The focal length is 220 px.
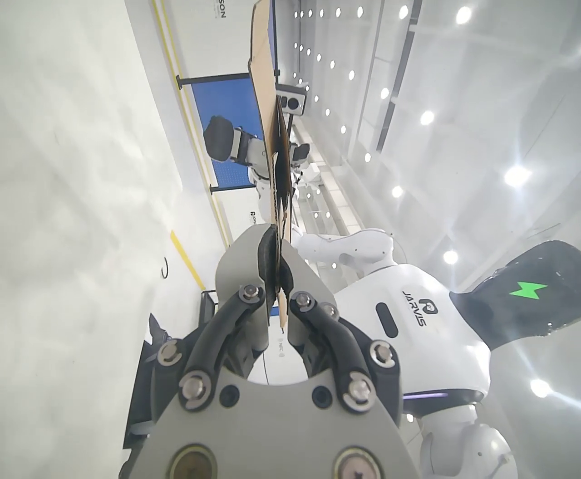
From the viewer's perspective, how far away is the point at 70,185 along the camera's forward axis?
0.242m

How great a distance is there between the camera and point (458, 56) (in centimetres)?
308.7

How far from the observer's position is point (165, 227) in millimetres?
514

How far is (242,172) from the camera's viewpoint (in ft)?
10.662

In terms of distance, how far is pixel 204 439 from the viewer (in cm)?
4.9

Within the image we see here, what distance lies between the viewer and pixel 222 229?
3924 millimetres

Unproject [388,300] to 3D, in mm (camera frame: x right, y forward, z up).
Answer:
(221, 428, -113)

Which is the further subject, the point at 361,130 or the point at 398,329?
the point at 361,130

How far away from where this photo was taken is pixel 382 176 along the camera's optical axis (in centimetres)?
515.8

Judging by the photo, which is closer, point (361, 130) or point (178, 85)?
point (178, 85)

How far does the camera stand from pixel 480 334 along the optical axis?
431 mm

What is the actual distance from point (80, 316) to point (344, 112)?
6.806 meters

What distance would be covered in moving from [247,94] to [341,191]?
14.243ft

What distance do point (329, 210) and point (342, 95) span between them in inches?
119.47

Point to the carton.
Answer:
(268, 118)

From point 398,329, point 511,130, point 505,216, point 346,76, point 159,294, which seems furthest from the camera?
point 346,76

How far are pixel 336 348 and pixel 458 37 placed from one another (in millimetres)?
5173

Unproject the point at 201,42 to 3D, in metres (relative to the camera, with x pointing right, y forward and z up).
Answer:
(-0.794, 2.136, 2.089)
